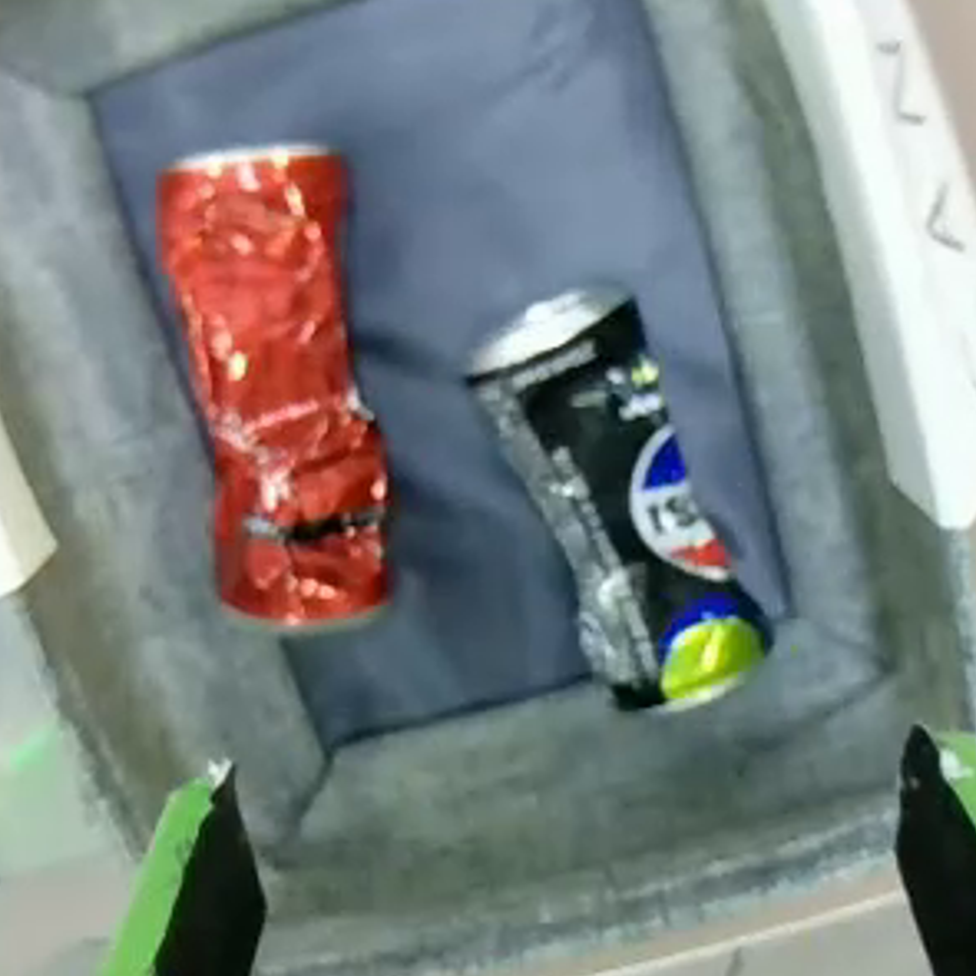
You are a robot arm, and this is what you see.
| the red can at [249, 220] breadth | 4.0 centimetres |
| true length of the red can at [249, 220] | 12.3 centimetres |
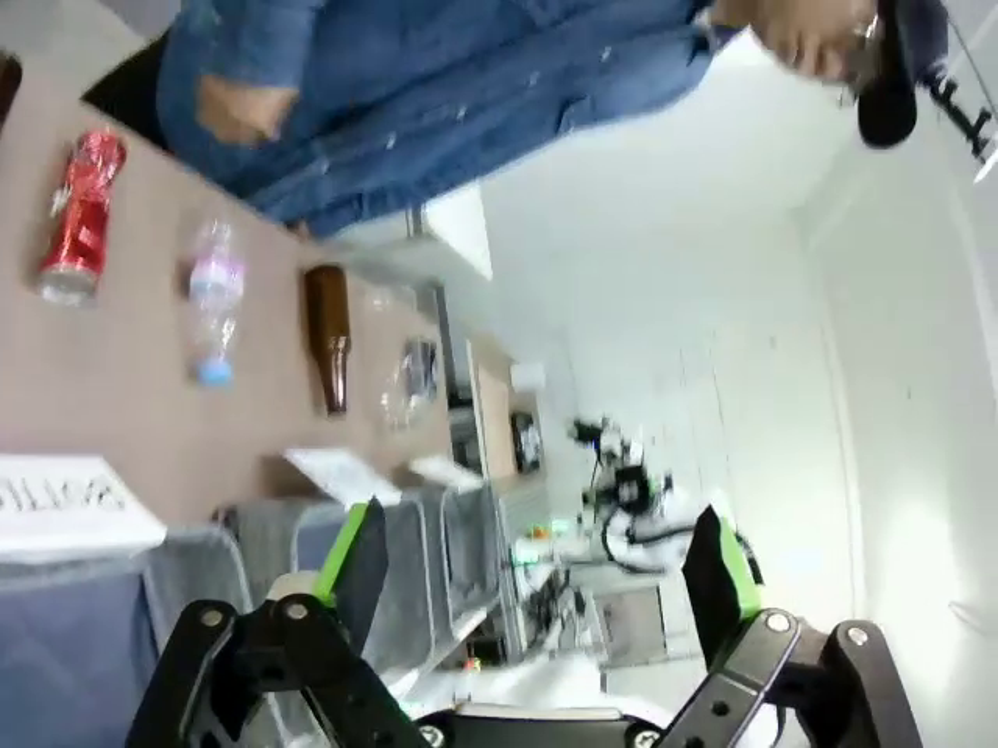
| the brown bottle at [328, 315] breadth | 5.3 centimetres |
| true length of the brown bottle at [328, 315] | 19.3 centimetres |
